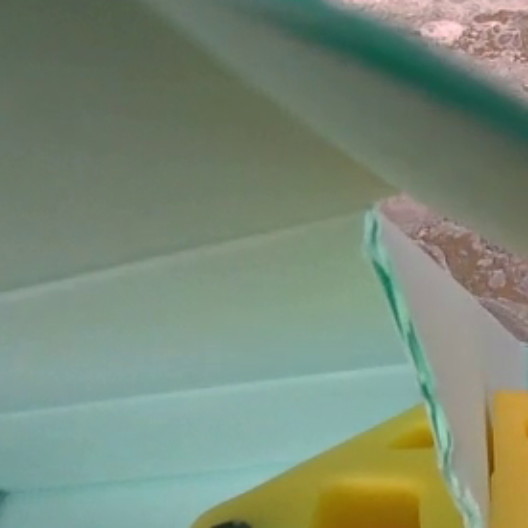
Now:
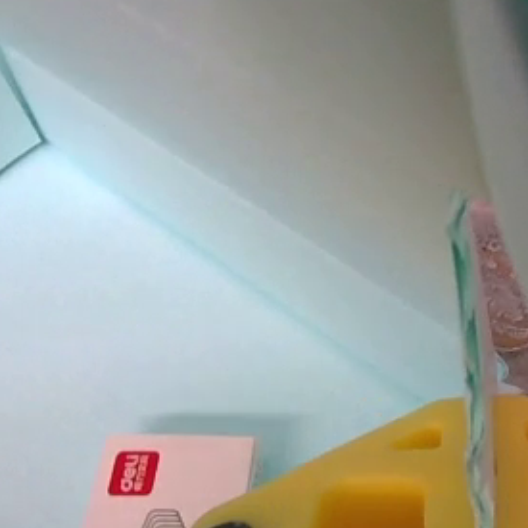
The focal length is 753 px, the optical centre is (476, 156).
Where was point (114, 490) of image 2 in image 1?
out of view
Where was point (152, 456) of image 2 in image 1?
hidden
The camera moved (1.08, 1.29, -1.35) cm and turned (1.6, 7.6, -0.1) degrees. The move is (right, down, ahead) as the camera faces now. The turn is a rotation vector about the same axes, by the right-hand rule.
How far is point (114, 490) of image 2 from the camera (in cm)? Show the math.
In image 1: out of view, so can't triangulate
Depth ≈ 14.6 cm
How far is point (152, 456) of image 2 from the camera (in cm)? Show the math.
In image 1: hidden, so can't triangulate
Depth ≈ 15.0 cm
